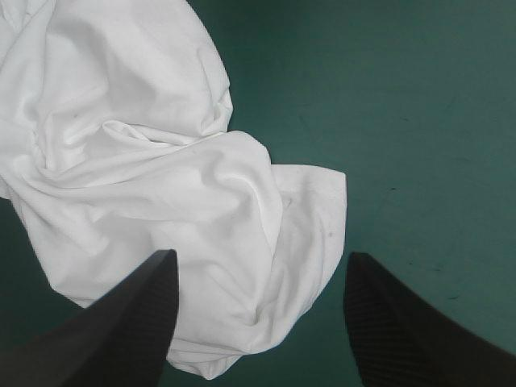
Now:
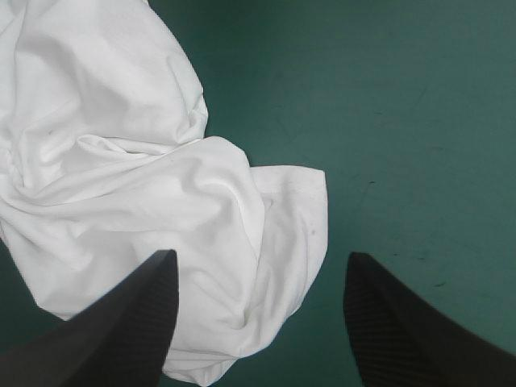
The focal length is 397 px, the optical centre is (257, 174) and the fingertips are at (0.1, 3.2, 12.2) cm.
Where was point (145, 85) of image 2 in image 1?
[174, 75]
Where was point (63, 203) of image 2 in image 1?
[83, 187]
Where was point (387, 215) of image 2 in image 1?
[406, 223]
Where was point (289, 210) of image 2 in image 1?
[307, 211]
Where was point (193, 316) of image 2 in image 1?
[207, 309]
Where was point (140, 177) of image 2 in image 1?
[161, 167]
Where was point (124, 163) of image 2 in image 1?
[147, 151]
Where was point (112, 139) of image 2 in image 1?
[137, 127]
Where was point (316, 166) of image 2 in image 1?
[337, 168]
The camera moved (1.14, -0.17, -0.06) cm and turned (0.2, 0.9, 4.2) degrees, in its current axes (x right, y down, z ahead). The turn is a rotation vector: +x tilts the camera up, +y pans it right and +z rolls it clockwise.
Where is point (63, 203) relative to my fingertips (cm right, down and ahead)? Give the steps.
Match in image 1: (83, 187)
Lens distortion: small
Corrected for the turn = (83, 187) rotated by (-0.2, -0.9, -4.2) degrees = (77, 202)
Shift in x = 77 - 63 = 14 px
Pixels from centre = 77 - 257 = -180 px
Depth = (focal length * move right - pixels from centre * move ahead) / shift = (397 * 1.14 - (-180) * (-0.06)) / 14 = (452.58 - 10.8) / 14 = 441.78 / 14 = 31.6 cm
Right of the camera ~ -15.2 cm
Down from the camera ~ 2.3 cm
Offset = (right, down, depth) - fingertips = (-15.2, 2.3, 31.6) - (0.1, 3.2, 12.2) = (-15.3, -0.9, 19.4) cm
Is that point where the fingertips would close? no
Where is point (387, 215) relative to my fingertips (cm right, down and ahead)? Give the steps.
Match in image 1: (406, 223)
Lens distortion: small
Corrected for the turn = (406, 223) rotated by (-0.2, -0.9, -4.2) degrees = (402, 213)
Shift in x = 402 - 387 = 15 px
Pixels from centre = 402 - 257 = 145 px
Depth = (focal length * move right - pixels from centre * move ahead) / shift = (397 * 1.14 - 145 * (-0.06)) / 15 = (452.58 - (-8.7)) / 15 = 461.28 / 15 = 30.8 cm
Right of the camera = (x - centre x) * depth / focal length = (387 - 257) * 30.8 / 397 = 10.1 cm
Down from the camera = (y - centre y) * depth / focal length = (215 - 174) * 30.8 / 397 = 3.2 cm
Offset = (right, down, depth) - fingertips = (10.1, 3.2, 30.8) - (0.1, 3.2, 12.2) = (10.0, 0.0, 18.6) cm
Is that point where the fingertips would close? no
